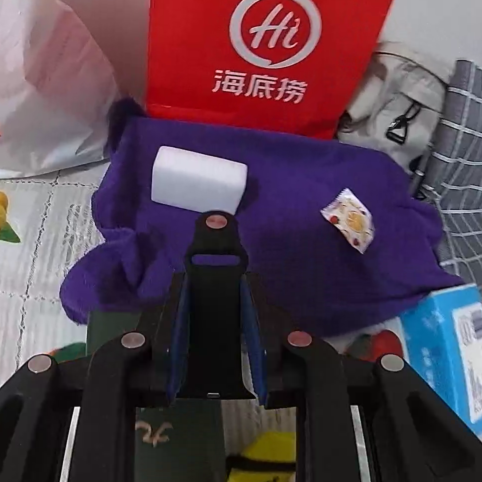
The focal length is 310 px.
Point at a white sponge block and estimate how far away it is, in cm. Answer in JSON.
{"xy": [198, 186], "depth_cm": 27.0}
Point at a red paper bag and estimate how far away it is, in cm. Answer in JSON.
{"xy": [269, 26], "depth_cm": 24.1}
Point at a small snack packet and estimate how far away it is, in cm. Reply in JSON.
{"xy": [349, 219], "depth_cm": 31.0}
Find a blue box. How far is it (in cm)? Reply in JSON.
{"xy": [454, 351], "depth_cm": 18.4}
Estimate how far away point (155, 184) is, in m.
0.273
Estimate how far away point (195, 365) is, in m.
0.101
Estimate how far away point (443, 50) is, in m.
0.369
